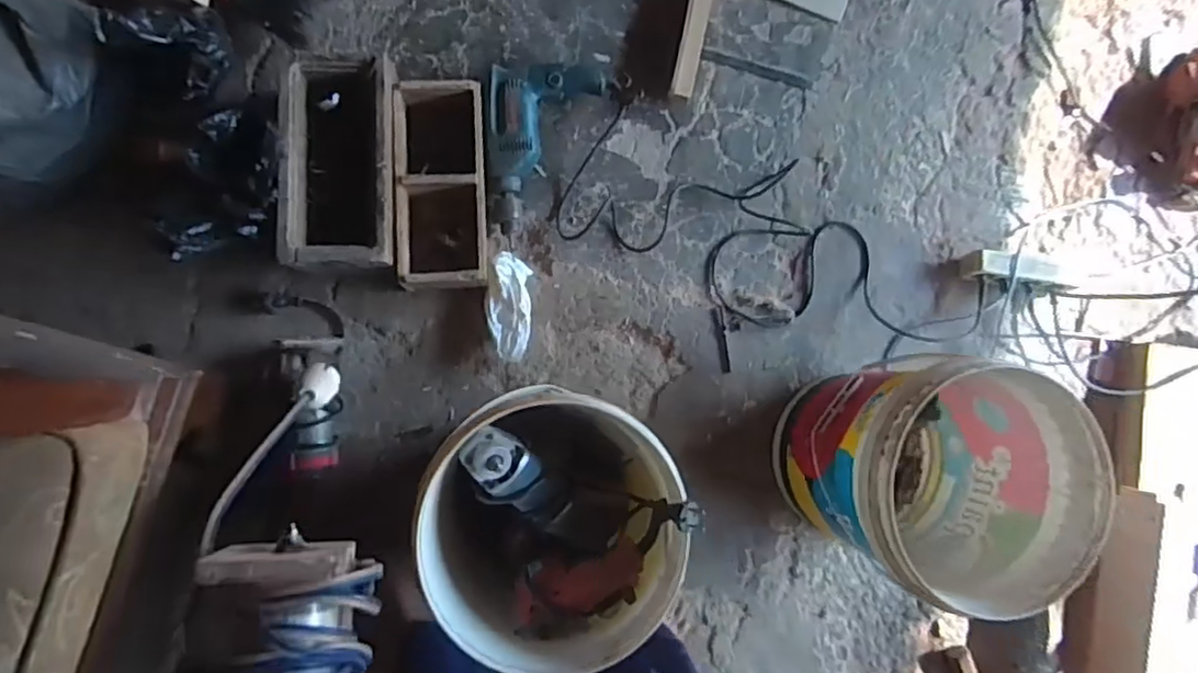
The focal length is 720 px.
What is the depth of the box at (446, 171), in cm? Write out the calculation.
Endpoints: (439, 80), (441, 288)
Physical size ≈ 32.2 cm
Size in the image = √((441 - 439)² + (288 - 80)²) = 208 px
Depth = focal length × physical size / size in the image = 720 × 32.2 / 208 = 111.5 cm
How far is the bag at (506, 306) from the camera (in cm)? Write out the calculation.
Endpoints: (510, 252), (506, 361)
Physical size ≈ 17.3 cm
Size in the image = √((510 - 506)² + (361 - 252)²) = 109 px
Depth = focal length × physical size / size in the image = 720 × 17.3 / 109 = 114.3 cm
